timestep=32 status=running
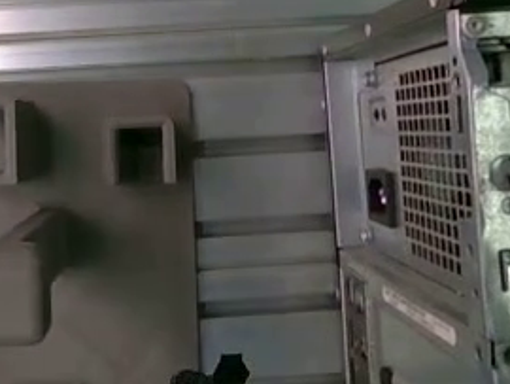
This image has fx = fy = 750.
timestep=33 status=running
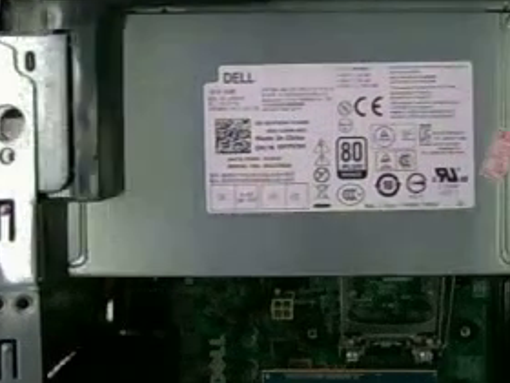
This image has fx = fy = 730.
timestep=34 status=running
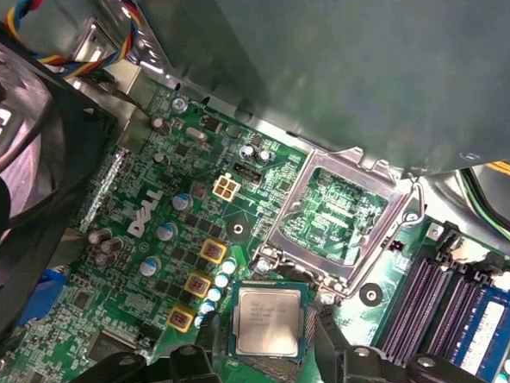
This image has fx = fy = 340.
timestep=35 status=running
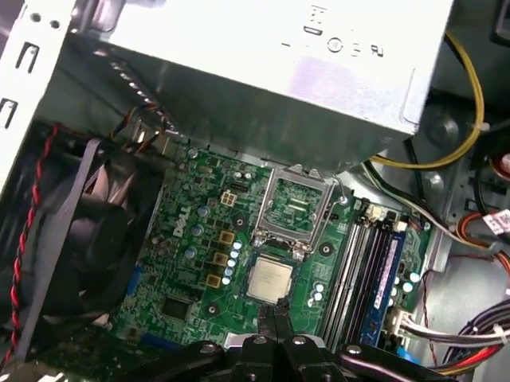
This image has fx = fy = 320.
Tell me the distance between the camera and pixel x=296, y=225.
26.3 cm
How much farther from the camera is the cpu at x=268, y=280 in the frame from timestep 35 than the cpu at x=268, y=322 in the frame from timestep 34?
9.1 cm
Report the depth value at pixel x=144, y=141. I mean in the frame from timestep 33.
21.1 cm
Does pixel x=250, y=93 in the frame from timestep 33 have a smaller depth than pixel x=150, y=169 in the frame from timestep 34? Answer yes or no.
No
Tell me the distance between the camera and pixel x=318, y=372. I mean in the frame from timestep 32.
39.2 cm
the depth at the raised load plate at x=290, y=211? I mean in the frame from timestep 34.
16.1 cm
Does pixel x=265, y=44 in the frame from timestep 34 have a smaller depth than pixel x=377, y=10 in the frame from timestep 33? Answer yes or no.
Yes
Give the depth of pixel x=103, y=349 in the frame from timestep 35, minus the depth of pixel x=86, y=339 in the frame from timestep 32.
-14.9 cm
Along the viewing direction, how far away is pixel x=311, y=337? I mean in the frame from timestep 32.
39.0 cm
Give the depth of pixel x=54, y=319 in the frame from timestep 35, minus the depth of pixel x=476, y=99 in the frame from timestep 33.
-5.5 cm
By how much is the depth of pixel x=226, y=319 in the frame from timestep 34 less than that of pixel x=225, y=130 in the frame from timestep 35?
4.7 cm
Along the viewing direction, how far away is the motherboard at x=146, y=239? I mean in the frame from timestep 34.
17.3 cm
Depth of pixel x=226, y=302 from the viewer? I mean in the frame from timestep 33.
35.9 cm
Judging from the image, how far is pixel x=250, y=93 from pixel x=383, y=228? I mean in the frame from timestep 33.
5.5 cm
